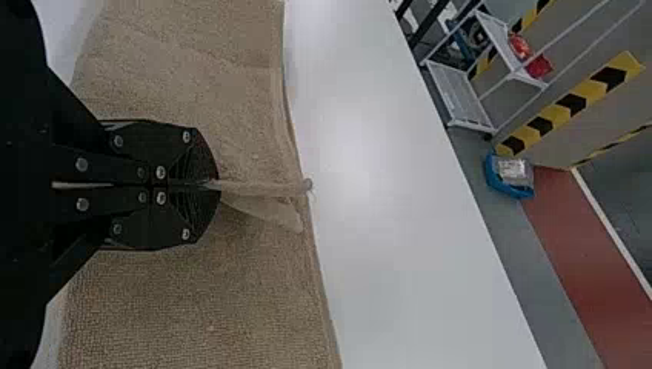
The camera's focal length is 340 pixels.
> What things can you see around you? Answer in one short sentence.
I can see a brown towel on a white table, a black gripper, a blue bin, a metal step ladder and yellow-and-black striped edging.
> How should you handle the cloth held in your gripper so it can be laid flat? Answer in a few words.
Lower it gently, then smooth it.
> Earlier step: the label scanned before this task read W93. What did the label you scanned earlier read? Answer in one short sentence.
The label read W93.
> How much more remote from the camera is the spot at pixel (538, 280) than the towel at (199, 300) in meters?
1.49 metres
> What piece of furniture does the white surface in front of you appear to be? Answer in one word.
Table
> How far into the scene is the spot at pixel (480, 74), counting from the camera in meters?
2.35 metres
